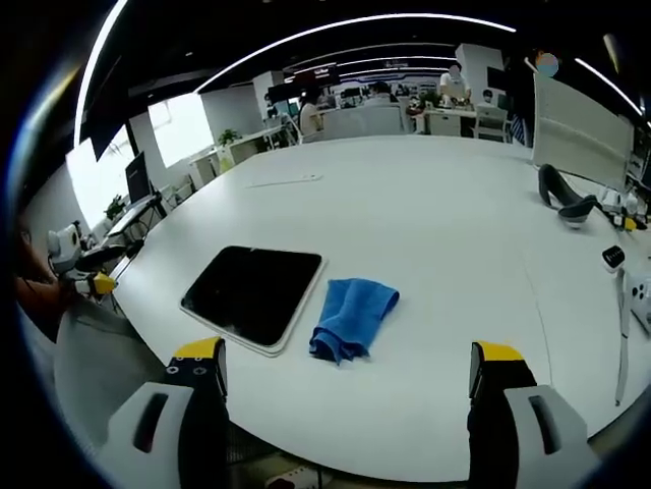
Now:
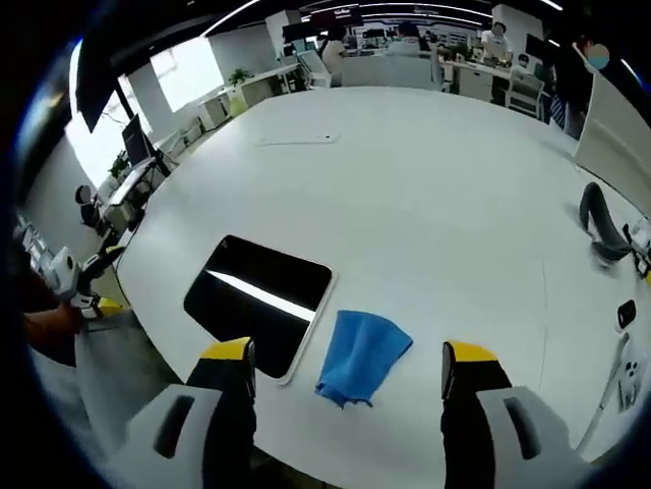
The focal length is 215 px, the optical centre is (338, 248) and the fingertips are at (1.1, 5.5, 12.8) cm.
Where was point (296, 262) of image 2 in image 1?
[288, 255]
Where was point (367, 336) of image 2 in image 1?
[357, 291]
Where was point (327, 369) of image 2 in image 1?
[323, 319]
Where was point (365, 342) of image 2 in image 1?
[356, 295]
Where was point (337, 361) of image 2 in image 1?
[331, 312]
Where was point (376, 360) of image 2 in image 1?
[367, 311]
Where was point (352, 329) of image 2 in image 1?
[342, 291]
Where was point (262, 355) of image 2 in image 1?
[255, 329]
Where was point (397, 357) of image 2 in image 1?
[386, 307]
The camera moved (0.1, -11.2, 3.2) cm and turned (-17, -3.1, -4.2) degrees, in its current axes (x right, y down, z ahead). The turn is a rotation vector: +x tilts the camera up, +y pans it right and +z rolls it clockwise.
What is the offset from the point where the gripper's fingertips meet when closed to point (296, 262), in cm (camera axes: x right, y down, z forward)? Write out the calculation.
Same point in image 1: (288, 255)
Lens distortion: small
With the camera's turn undone = (288, 255) rotated by (17, 3.1, 4.2) degrees = (301, 187)
Parallax in y = 187 - 262 = -75 px
Pixels from centre = 187 - 248 = -61 px
Depth = (focal length * move down - pixels from centre * move ahead) / parallax = (215 * (-11.2) - (-61) * 3.2) / (-75) = (-2408 - (-195.2)) / (-75) = -2212.8 / (-75) = 29.5 cm
Right of the camera = (x - centre x) * depth / focal length = (296 - 338) * 29.5 / 215 = -5.8 cm
Down from the camera = (y - centre y) * depth / focal length = (262 - 248) * 29.5 / 215 = 1.9 cm
Offset = (right, down, depth) - fingertips = (-5.8, 1.9, 29.5) - (1.1, 5.5, 12.8) = (-6.9, -3.6, 16.7) cm
Between the fingers? no
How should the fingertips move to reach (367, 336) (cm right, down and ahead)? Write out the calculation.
Same point in image 1: (357, 291)
Lens distortion: small
With the camera's turn undone = (357, 291) rotated by (17, 3.1, 4.2) degrees = (368, 228)
Parallax in y = 228 - 336 = -108 px
Pixels from centre = 228 - 248 = -20 px
Depth = (focal length * move down - pixels from centre * move ahead) / parallax = (215 * (-11.2) - (-20) * 3.2) / (-108) = (-2408 - (-64)) / (-108) = -2344 / (-108) = 21.7 cm
Right of the camera: about 3.2 cm
Down from the camera: about 9.6 cm
Offset = (right, down, depth) - fingertips = (3.2, 9.6, 21.7) - (1.1, 5.5, 12.8) = (2.1, 4.1, 8.9) cm
Between the fingers? no
